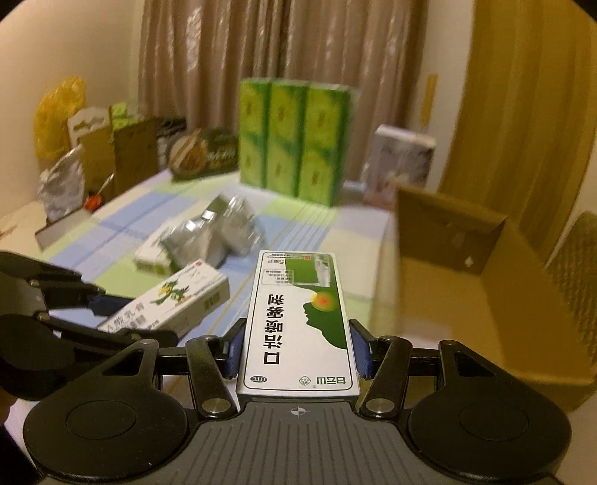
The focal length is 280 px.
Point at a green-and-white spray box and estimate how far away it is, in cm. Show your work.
Location: (299, 317)
Opposite edges: (247, 323), (349, 325)
Size in pixels = sqrt((349 - 247)^2 + (325 - 323)^2) = 102 px
Real size ≈ 4.8 cm
Distance from the camera = focal length * real size / size in pixels = 280 * 4.8 / 102 = 13.2 cm
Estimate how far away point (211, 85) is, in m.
1.396
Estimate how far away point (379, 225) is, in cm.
56.5
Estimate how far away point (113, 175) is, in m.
1.024
